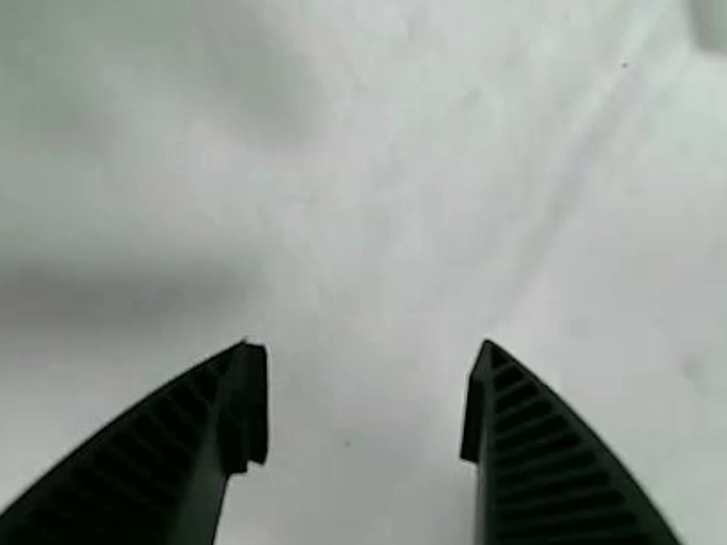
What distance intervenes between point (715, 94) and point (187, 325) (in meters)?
0.109

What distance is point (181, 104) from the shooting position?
13.8 cm

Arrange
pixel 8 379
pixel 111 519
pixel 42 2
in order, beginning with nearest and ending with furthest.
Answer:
pixel 111 519
pixel 42 2
pixel 8 379

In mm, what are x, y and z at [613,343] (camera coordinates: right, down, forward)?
(54, 15, 180)

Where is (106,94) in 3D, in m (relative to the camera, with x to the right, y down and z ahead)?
(-0.044, -0.030, 0.135)

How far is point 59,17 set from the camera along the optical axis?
12.7cm

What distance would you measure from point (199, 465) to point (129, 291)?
61 millimetres

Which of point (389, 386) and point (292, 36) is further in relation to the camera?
point (389, 386)

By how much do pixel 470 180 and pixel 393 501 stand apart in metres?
0.086

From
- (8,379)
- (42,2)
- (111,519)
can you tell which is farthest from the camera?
(8,379)

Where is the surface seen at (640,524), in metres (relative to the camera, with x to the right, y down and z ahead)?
(0.030, 0.028, 0.093)

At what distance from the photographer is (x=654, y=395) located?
19.1 cm

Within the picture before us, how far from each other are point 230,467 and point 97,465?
0.025 meters

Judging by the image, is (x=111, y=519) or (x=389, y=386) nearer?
(x=111, y=519)

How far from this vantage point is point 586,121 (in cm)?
15.0

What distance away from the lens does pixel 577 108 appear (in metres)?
0.149

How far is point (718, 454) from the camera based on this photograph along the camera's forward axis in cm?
20.4

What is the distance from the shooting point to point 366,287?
0.536 feet

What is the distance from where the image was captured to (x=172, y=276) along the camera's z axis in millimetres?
156

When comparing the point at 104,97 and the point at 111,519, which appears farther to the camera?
the point at 104,97

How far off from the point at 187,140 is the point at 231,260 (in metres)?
0.026

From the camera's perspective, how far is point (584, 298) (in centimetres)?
17.2
